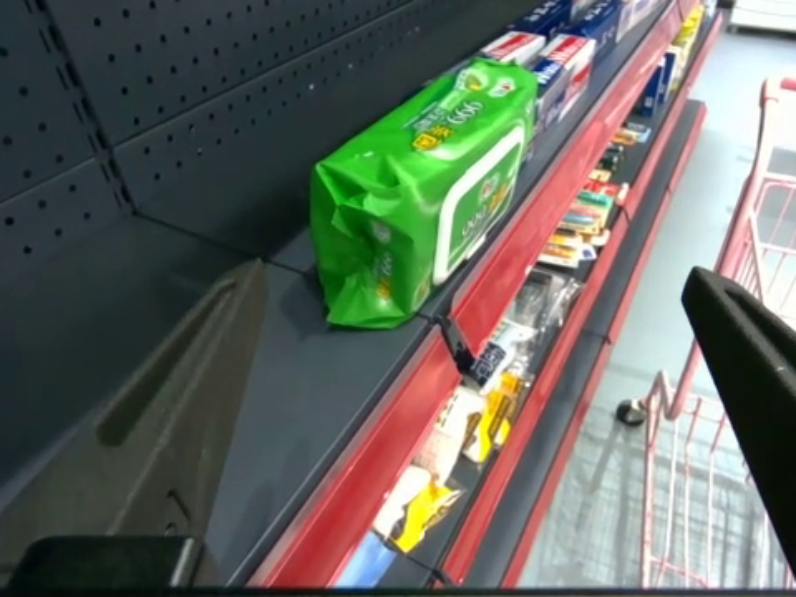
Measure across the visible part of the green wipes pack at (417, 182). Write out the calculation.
True size: about 21.1 cm
Opposite edges: (321, 288), (523, 68)
Size in the image = sqrt((523 - 321)^2 + (288 - 68)^2) = 299 px
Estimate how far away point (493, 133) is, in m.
0.34
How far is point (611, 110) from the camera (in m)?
0.63
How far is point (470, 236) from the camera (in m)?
0.36
